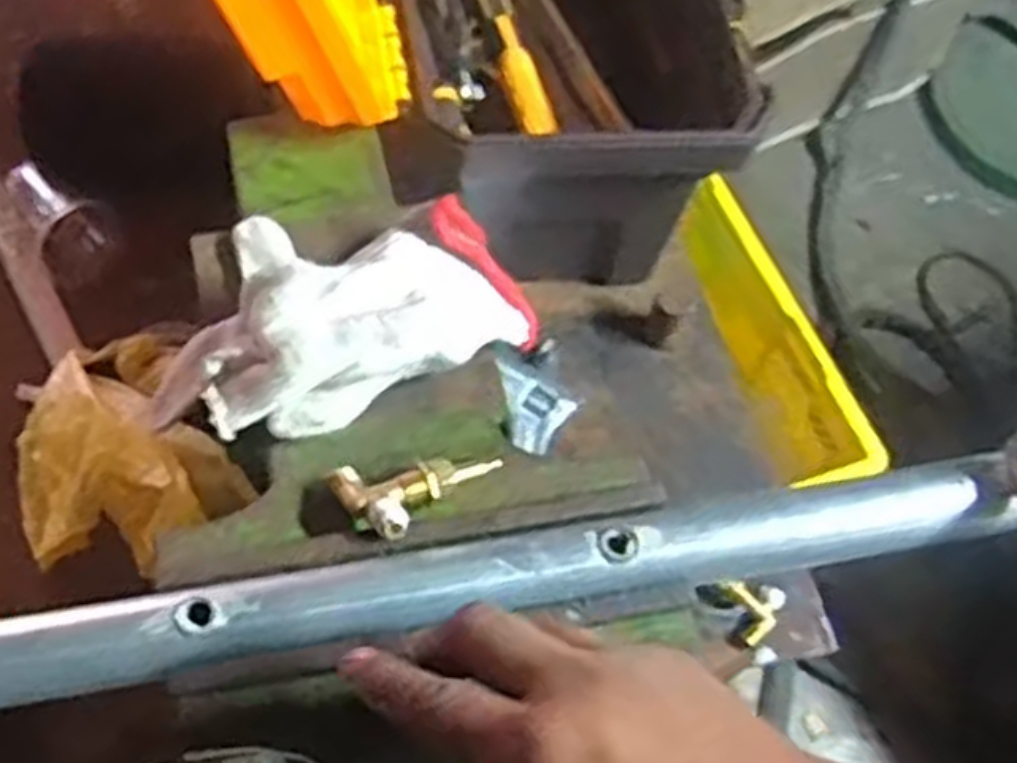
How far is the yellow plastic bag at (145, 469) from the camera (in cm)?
66.9
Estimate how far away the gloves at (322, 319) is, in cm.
54.4
